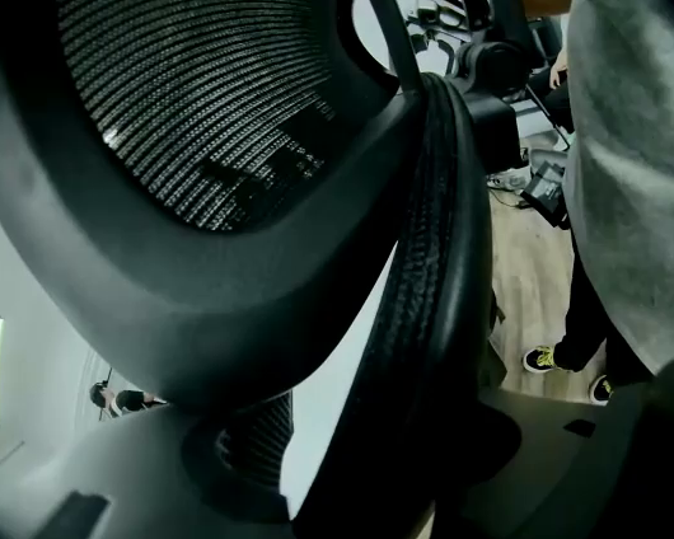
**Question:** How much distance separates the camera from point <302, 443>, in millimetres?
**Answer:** Approximately 308 millimetres.

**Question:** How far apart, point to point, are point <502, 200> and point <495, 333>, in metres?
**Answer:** Approximately 0.827 metres.

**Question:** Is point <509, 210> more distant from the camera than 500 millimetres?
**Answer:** Yes.

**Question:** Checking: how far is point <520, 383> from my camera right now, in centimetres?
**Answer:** Approximately 54.2 centimetres.

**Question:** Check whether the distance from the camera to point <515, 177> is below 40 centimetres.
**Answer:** No.

